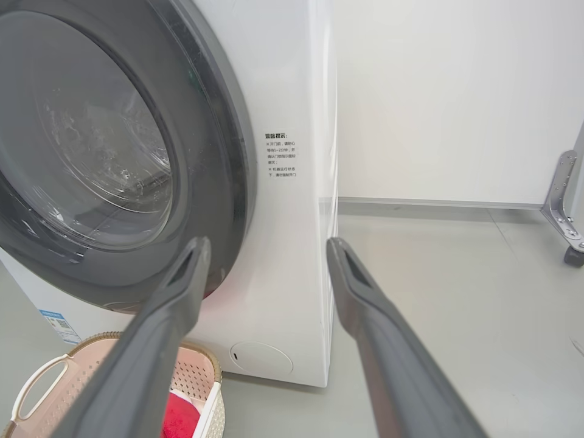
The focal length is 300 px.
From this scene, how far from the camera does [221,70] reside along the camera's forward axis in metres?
0.23

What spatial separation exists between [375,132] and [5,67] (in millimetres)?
766

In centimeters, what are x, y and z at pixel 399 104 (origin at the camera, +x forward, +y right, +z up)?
(78.0, 26.5, 28.5)

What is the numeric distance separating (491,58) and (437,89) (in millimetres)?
115

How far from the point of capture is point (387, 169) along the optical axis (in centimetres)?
88.7

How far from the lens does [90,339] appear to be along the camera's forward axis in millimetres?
464

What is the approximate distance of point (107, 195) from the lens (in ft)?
1.34

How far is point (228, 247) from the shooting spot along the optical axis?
30.1 centimetres

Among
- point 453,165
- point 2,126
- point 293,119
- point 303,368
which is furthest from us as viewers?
point 453,165

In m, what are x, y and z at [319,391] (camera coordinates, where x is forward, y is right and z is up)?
(0.529, 0.046, -0.298)

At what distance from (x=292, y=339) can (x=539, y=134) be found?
763 millimetres

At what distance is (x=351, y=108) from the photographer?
806 mm

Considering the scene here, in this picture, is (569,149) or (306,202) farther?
(569,149)

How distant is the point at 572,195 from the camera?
840 millimetres

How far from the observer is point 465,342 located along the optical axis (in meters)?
0.61

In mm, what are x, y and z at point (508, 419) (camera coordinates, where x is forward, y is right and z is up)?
(489, 333, -309)

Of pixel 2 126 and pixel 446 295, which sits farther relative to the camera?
pixel 446 295

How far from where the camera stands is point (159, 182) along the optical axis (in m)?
0.37

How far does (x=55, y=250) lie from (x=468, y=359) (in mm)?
713

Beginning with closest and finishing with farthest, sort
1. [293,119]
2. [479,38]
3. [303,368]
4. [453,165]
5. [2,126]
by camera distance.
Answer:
[293,119] → [2,126] → [303,368] → [479,38] → [453,165]

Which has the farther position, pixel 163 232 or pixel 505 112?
pixel 505 112

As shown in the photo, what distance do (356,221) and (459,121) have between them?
1.243ft

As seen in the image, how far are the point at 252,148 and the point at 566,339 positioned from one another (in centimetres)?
70.2
